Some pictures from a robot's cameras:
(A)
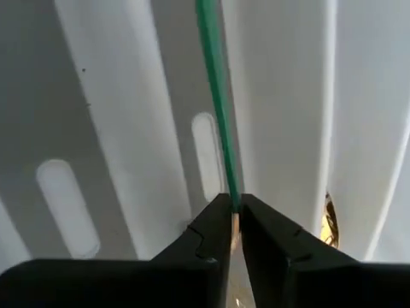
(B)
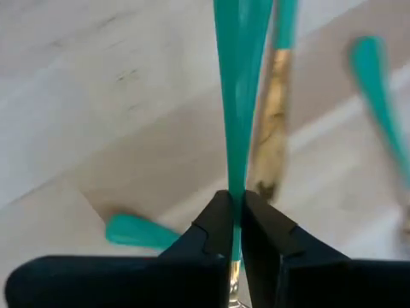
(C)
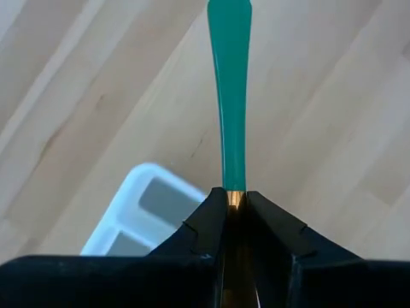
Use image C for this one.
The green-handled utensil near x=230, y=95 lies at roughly 12 centimetres from the camera.
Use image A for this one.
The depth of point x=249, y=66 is 13 centimetres.
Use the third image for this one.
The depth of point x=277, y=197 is 29 centimetres.
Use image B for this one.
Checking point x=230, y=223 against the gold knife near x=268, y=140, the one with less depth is point x=230, y=223.
